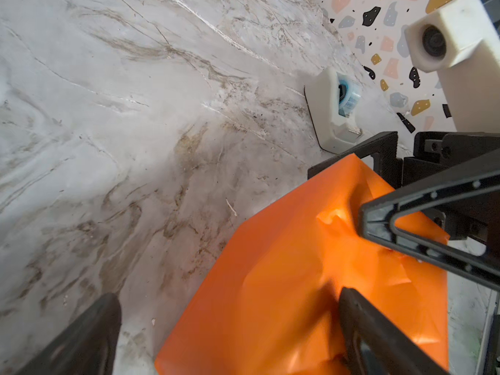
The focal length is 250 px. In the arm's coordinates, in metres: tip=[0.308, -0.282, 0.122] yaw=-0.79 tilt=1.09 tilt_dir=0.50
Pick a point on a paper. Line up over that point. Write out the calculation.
Paper: at (283, 297)
Going straight down, the gripper lands at: (162, 314)
Error right in the picture: about 0.018 m
Error up in the picture: about 0.002 m
Picture right, in the arm's axes = (cos(yaw), sin(yaw)) = (cos(-0.79), sin(-0.79)) = (0.704, -0.710)
Picture up, in the arm's axes = (-sin(yaw), cos(yaw)) = (0.710, 0.704)
Move = error right * picture right + error up * picture up = 0.018 * (0.704, -0.710) + 0.002 * (0.710, 0.704) = (0.014, -0.011) m
New position = tip + move = (0.308, -0.282) + (0.014, -0.011) = (0.322, -0.293) m
Distance to move = sqrt(0.014^2 + (-0.011)^2) = 0.018 m
Already lined up (within 0.02 m)? 0.018 < 0.02, so yes
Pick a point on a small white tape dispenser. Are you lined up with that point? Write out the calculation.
Small white tape dispenser: at (336, 106)
Going straight down, the gripper lands at: (162, 314)
Error right in the picture: about 0.203 m
Error up in the picture: about 0.241 m
Picture right, in the arm's axes = (cos(yaw), sin(yaw)) = (cos(-0.79), sin(-0.79)) = (0.704, -0.710)
Picture up, in the arm's axes = (-sin(yaw), cos(yaw)) = (0.710, 0.704)
Move = error right * picture right + error up * picture up = 0.203 * (0.704, -0.710) + 0.241 * (0.710, 0.704) = (0.314, 0.026) m
New position = tip + move = (0.308, -0.282) + (0.314, 0.026) = (0.622, -0.256) m
Distance to move = sqrt(0.314^2 + 0.026^2) = 0.315 m
Lined up (within 0.02 m)? 0.315 >= 0.02, so no
